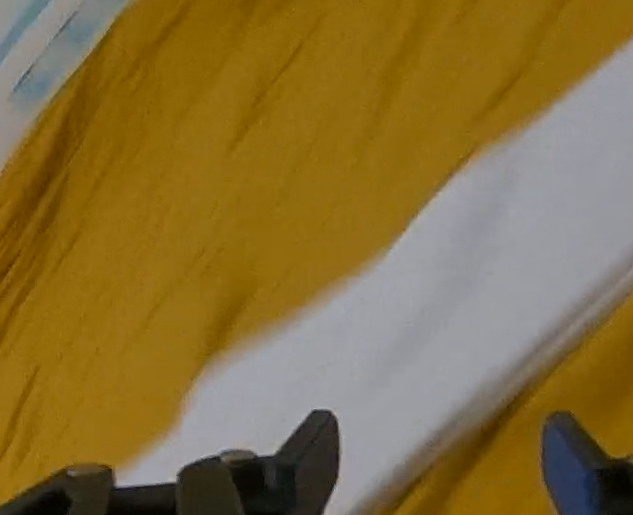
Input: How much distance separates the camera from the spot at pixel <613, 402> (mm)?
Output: 217mm
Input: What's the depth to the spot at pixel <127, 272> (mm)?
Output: 851mm
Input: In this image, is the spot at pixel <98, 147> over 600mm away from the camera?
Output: yes
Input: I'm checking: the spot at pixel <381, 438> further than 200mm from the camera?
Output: yes
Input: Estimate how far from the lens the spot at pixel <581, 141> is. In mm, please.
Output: 306mm
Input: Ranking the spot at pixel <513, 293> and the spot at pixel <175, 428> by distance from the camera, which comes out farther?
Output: the spot at pixel <175, 428>
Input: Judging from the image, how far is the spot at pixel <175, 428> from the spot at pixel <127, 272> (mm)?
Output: 411mm
